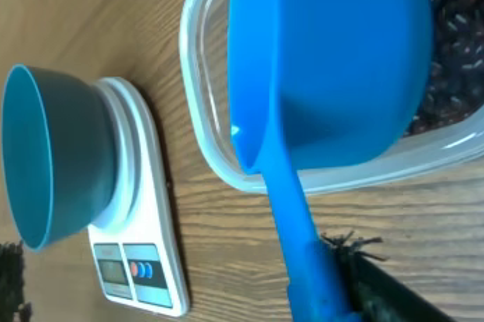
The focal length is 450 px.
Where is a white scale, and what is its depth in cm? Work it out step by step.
Location: (134, 250)
Opposite edges: (103, 78), (146, 310)
Size in pixels = sqrt((146 - 103)^2 + (310 - 78)^2) = 236 px
Physical size ≈ 21.8 cm
Depth = focal length * physical size / size in pixels = 450 * 21.8 / 236 = 41.6 cm
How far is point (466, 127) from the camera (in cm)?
12.8
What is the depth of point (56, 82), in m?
0.379
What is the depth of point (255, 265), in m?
0.310
